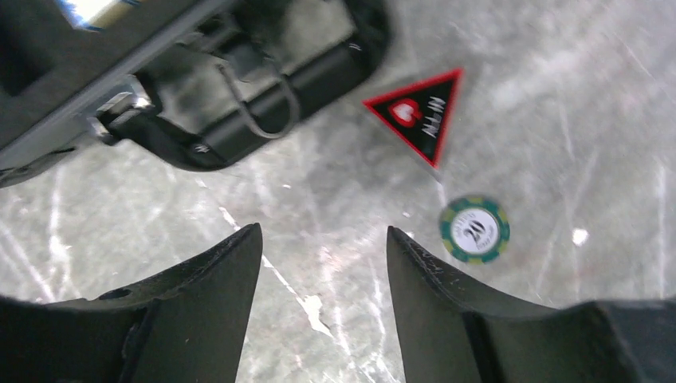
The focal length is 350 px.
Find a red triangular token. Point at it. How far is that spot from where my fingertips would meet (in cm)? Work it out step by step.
Where the fingertips would meet: pixel (322, 234), depth ≈ 14.9 cm
Red triangular token: pixel (414, 109), depth ≈ 19.0 cm
Ahead = object depth - fingertip depth = 19.0 - 14.9 = 4.1 cm
Right of the fingertips ≈ 4.9 cm
Down from the fingertips ≈ -6.4 cm
Distance = sqrt(ahead^2 + right^2 + down^2) = sqrt(4.1^2 + 4.9^2 + (-6.4)^2) = 9.0 cm
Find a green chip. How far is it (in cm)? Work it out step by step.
Pixel: (475, 223)
Opposite edges: (440, 229), (509, 229)
Apparent size = 509 - 440 = 69 px
Real size ≈ 4.3 cm
Distance from the camera = focal length * real size / apparent size = 350 * 4.3 / 69 = 21.8 cm
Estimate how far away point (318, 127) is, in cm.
20.1
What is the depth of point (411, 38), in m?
0.186
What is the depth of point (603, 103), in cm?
19.0
